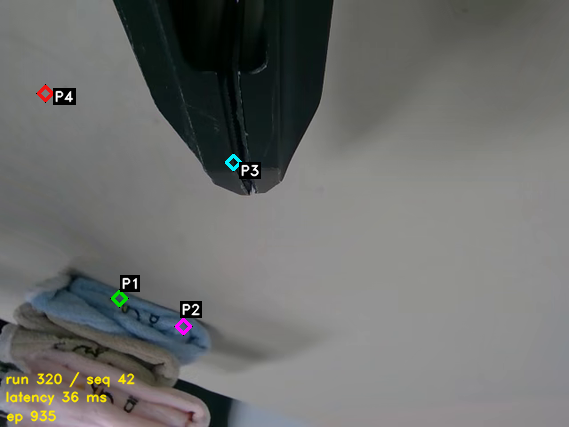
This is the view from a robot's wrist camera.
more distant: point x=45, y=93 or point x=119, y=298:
point x=119, y=298
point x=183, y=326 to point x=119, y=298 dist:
69 mm
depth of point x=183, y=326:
359 mm
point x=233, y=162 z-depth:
75 mm
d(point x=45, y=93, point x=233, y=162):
144 mm
